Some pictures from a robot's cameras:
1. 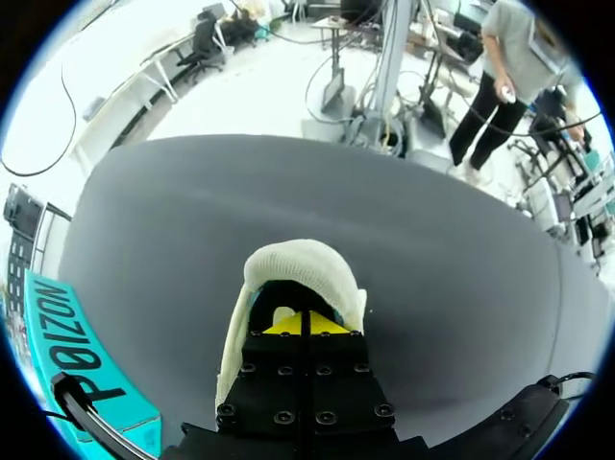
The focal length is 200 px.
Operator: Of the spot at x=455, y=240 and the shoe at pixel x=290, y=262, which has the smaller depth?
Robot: That's the shoe at pixel x=290, y=262.
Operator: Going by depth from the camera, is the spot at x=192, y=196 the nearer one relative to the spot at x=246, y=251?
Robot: no
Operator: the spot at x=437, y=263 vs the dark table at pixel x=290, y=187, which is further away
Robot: The more distant is the dark table at pixel x=290, y=187.
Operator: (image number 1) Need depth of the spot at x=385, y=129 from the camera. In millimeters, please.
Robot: Somewhere near 858 mm.
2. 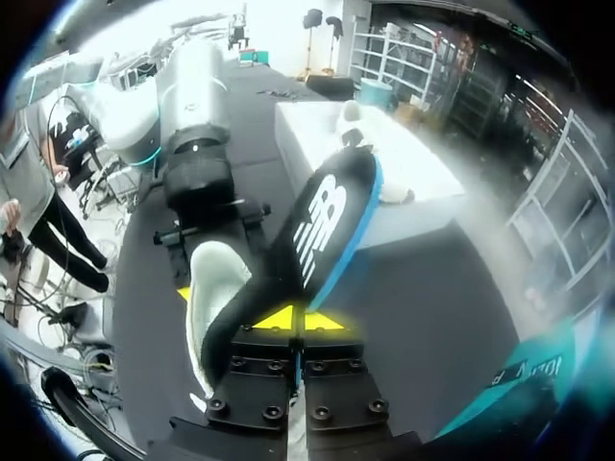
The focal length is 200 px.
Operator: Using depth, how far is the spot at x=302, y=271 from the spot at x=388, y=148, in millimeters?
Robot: Somewhere around 343 mm.
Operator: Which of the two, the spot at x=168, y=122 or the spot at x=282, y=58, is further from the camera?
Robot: The spot at x=282, y=58 is the farther one.
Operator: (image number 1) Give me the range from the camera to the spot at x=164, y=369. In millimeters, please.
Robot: I'd say 156 mm.
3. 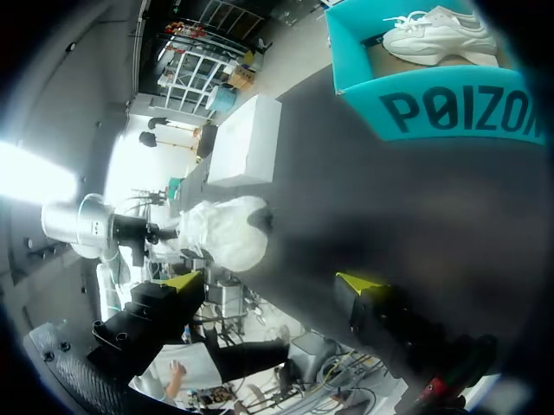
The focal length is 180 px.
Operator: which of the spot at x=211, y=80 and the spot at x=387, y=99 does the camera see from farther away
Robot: Farther: the spot at x=211, y=80
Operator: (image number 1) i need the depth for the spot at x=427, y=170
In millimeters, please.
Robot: It's 220 mm away.
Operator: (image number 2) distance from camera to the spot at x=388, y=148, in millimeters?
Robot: 349 mm or so.
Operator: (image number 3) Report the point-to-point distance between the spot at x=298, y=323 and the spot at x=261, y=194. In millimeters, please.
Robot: Somewhere around 1310 mm.
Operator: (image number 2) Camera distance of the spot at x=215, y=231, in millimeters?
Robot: Approximately 218 mm.
